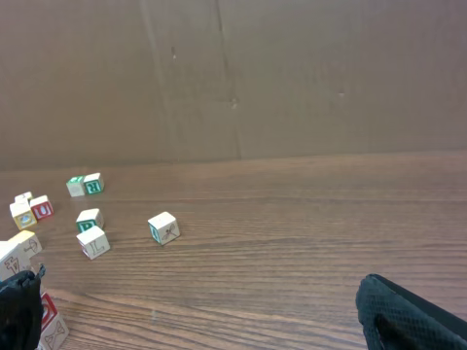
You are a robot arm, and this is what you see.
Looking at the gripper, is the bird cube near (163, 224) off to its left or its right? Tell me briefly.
I'd say left.
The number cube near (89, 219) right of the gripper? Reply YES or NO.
NO
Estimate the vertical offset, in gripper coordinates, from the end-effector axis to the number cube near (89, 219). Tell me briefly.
Move the gripper 18.9 cm down.
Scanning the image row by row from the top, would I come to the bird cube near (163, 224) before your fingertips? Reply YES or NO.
YES.
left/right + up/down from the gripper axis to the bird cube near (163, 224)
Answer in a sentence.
It's 6.0 cm left and 16.7 cm down in the gripper's frame.
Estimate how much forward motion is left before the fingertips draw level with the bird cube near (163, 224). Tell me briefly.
About 28.6 cm along the axis.
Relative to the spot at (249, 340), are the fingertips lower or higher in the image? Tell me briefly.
The fingertips are higher in the image.
